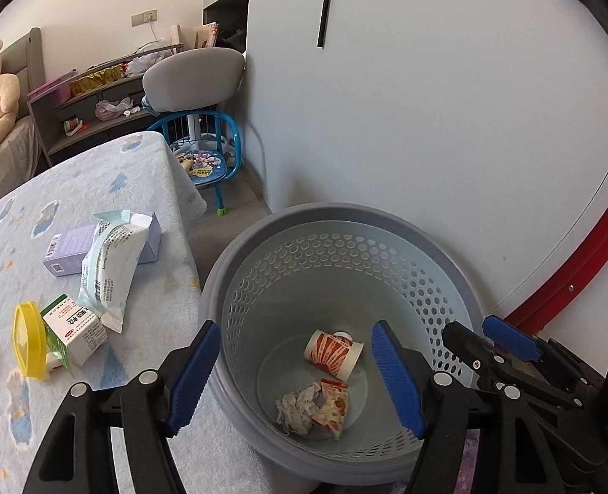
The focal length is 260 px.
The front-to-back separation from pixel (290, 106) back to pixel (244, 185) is 480 mm.
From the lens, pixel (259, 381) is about 370 mm away.
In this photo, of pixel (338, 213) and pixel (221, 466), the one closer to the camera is pixel (221, 466).
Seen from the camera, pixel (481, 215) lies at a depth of 266 mm.
